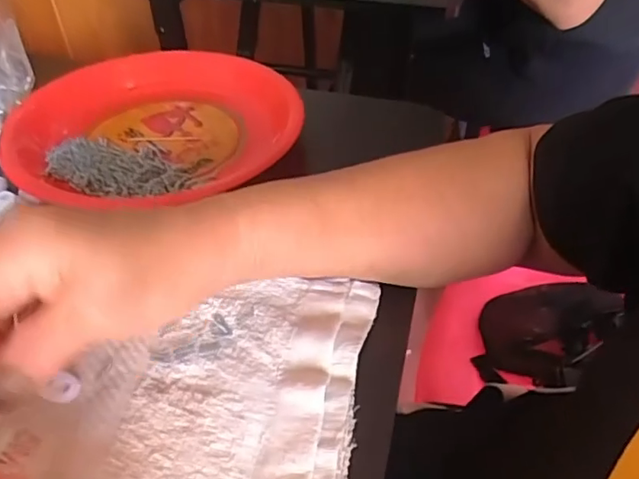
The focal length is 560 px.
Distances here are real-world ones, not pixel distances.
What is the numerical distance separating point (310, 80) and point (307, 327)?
66.1 cm

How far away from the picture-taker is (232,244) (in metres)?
0.262

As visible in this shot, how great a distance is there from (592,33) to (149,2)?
678 mm

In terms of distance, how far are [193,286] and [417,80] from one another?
32.35 inches

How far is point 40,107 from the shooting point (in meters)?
0.424

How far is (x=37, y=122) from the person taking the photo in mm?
420

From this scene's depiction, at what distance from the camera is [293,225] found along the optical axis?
280 millimetres

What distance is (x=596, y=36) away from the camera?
87.3cm

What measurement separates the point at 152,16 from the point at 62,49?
129mm

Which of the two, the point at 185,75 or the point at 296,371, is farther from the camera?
the point at 185,75

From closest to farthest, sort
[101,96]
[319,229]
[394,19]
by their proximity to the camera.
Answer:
[319,229] → [101,96] → [394,19]

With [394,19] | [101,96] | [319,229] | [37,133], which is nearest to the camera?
[319,229]

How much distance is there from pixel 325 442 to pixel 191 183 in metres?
0.232

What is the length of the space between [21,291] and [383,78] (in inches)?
31.83

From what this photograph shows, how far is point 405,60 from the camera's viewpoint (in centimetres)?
91.3

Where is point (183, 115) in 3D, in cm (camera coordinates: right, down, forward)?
(-11.9, -10.9, 49.5)

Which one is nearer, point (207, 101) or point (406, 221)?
point (406, 221)

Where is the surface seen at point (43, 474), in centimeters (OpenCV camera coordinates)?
(-12.4, 10.6, 26.1)

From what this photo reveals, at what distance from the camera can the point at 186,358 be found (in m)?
0.304

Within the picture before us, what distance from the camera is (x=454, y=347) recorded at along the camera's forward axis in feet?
2.747

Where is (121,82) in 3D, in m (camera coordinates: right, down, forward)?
(-0.176, -0.141, 0.507)

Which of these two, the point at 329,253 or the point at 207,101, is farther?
the point at 207,101

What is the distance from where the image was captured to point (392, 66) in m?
0.915
